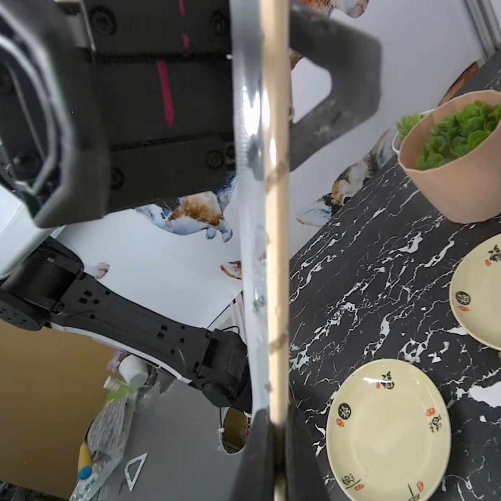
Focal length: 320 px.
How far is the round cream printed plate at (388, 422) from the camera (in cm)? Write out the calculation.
Physical size ≈ 14.5 cm
Opposite edges: (326, 437), (450, 437)
Size in the image = 450 − 326 = 124 px
Depth = focal length × physical size / size in the image = 320 × 14.5 / 124 = 37.4 cm
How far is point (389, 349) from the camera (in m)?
0.42
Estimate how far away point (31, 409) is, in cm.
92.7
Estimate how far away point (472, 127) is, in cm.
37.5
